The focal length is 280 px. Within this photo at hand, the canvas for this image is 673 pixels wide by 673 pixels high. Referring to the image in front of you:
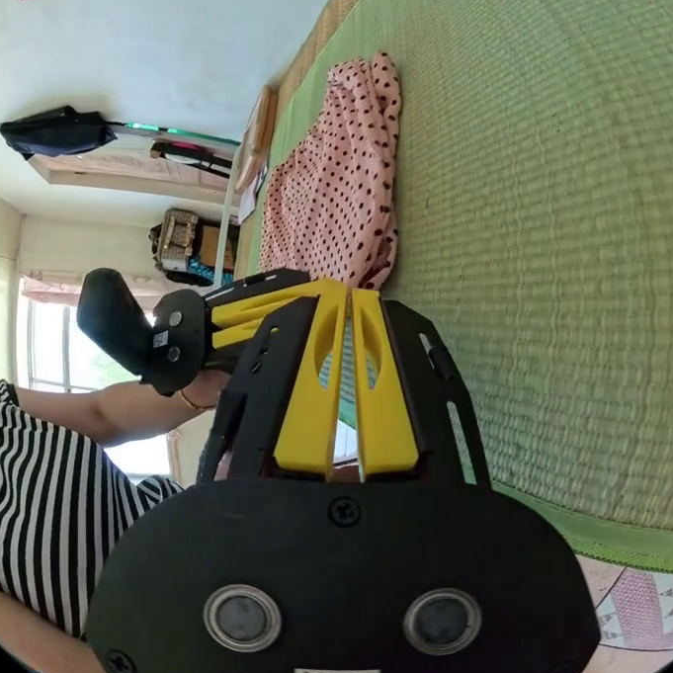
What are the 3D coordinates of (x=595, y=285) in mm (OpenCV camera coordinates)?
(133, -21, 102)

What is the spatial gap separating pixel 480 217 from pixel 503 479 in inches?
6.87

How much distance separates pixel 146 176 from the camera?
65.95 inches

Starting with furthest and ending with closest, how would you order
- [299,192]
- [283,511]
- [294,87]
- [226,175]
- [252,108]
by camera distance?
[226,175]
[252,108]
[294,87]
[299,192]
[283,511]

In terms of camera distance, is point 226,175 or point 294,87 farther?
point 226,175

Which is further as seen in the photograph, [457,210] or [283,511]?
[457,210]

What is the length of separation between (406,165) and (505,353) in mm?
203

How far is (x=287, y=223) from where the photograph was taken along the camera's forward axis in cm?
57.0

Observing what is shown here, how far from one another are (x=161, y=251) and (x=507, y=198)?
2.75m

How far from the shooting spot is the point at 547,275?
0.13 m

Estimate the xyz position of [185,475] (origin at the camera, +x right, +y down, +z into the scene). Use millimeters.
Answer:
(-1933, 1838, 3071)

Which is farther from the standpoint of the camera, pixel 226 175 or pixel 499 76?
pixel 226 175

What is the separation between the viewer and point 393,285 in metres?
0.25

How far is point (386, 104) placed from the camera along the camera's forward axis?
23.6 cm

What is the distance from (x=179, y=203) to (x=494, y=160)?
8.714ft

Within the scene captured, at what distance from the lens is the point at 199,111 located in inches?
38.02

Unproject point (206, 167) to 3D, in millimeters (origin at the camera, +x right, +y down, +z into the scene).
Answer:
(-779, -958, 1316)

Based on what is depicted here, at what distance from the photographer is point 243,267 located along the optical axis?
1043 mm

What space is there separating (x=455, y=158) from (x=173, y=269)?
2893mm

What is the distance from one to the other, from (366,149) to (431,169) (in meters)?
0.09

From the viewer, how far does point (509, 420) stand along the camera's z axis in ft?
0.47

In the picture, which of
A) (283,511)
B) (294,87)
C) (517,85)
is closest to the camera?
(283,511)

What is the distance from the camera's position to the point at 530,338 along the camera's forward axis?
5.37 inches
